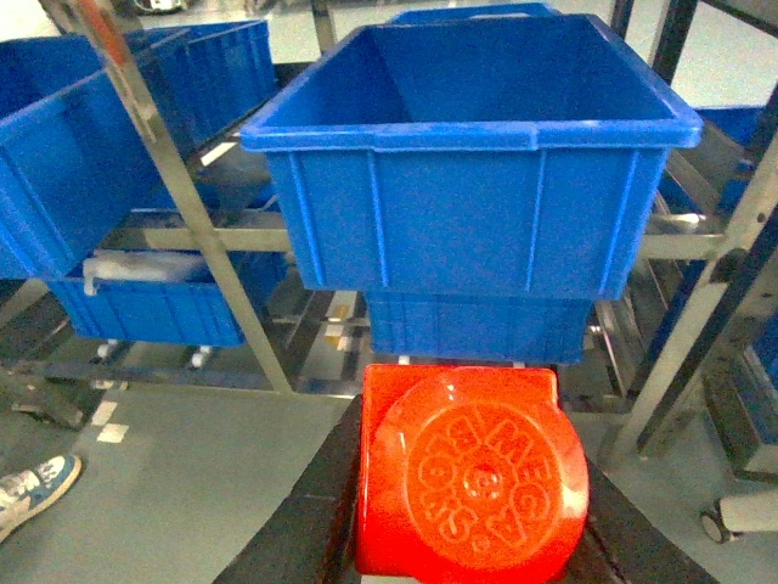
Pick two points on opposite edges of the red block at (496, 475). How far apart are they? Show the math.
Physical size ~ 3.2 cm
Edge pixels: (361, 472), (588, 478)
Apparent size = sqrt((588 - 361)**2 + (478 - 472)**2) = 227 px
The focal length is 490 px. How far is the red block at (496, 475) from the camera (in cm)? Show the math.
Distance = focal length * physical size / apparent size = 490 * 3.2 / 227 = 6.9 cm
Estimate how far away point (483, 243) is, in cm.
42.7
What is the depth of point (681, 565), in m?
0.062
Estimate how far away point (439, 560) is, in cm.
6.5
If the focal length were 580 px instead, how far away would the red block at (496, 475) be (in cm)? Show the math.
Distance = focal length * physical size / apparent size = 580 * 3.2 / 227 = 8.2 cm
